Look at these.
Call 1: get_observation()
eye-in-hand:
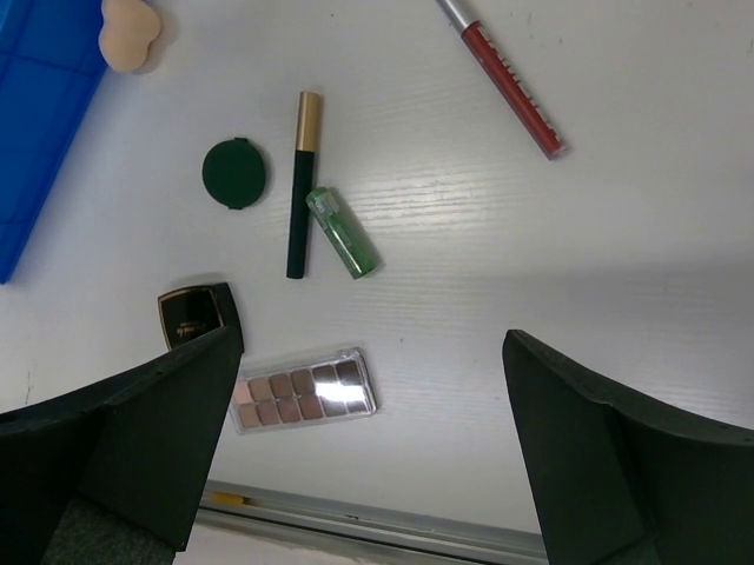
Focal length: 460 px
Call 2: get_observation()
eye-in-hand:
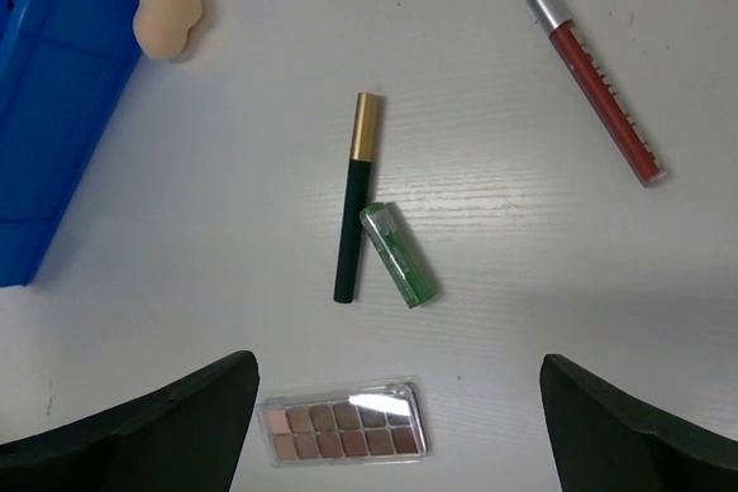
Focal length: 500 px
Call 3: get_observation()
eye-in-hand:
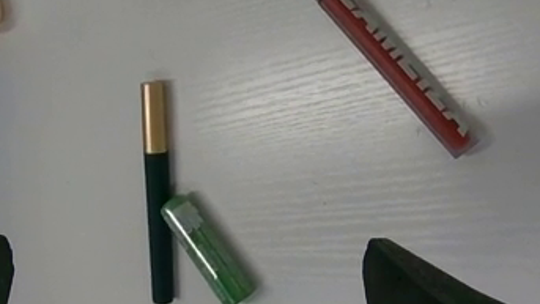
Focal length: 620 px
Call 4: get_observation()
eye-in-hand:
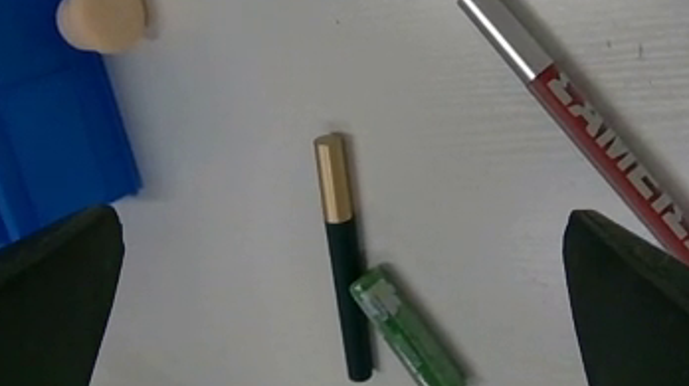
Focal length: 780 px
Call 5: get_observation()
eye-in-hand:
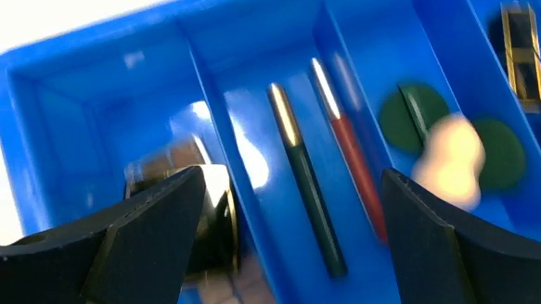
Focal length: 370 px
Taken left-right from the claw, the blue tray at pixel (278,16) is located one centimetre to the left.
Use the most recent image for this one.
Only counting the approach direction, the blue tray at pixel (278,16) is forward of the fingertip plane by eleven centimetres.
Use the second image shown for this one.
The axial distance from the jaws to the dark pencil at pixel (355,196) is seventeen centimetres.
